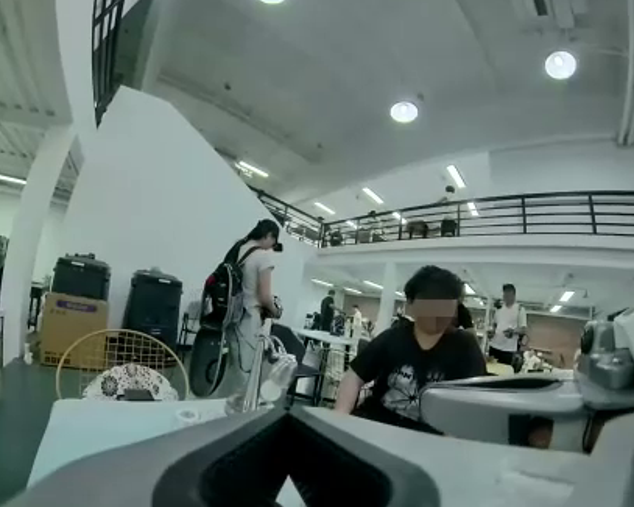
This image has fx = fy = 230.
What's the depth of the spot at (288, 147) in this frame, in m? approximately 6.93 m
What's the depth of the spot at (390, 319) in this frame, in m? approximately 4.79 m
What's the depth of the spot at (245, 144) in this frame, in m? approximately 7.04 m
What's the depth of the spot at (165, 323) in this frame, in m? approximately 2.16 m
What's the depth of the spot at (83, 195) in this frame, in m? approximately 2.09 m
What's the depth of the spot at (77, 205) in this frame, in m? approximately 2.03 m
